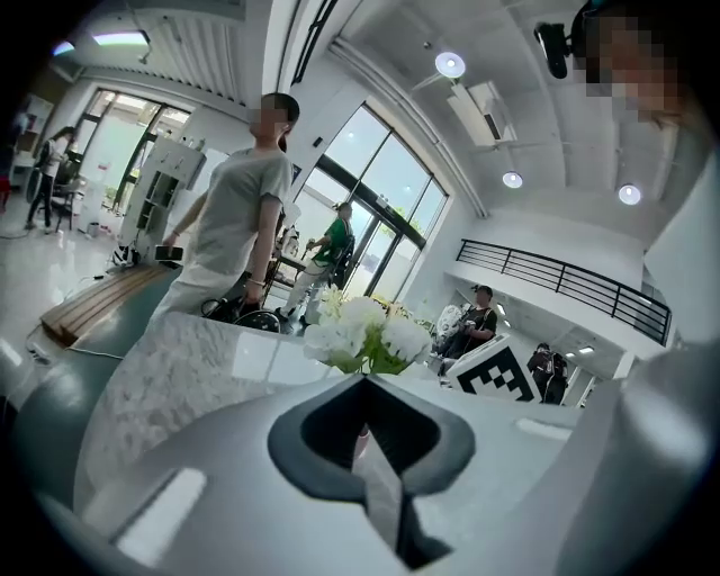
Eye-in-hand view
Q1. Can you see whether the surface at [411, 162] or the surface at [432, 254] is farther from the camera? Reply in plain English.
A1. Between the surface at [411, 162] and the surface at [432, 254], the greater distance from the camera belongs to the surface at [432, 254].

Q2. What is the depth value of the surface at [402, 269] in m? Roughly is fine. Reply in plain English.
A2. From where the picture was taken, the surface at [402, 269] is about 4.6m away.

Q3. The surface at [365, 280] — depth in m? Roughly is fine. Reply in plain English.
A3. The distance from the camera to the surface at [365, 280] comes out to 4.1m.

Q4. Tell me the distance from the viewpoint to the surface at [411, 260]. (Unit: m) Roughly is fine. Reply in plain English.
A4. Along the camera's viewing axis, the surface at [411, 260] is 4.6m out.

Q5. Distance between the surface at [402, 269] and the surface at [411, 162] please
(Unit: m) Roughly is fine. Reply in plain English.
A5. Measured in 3D, the distance from the surface at [402, 269] to the surface at [411, 162] is 2.8m.

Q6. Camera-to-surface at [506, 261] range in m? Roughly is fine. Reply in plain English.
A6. By my estimate, the surface at [506, 261] is 3.6m from the camera.

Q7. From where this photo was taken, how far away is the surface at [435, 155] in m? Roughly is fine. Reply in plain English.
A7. Measured from the camera, the surface at [435, 155] is 3.4m away.

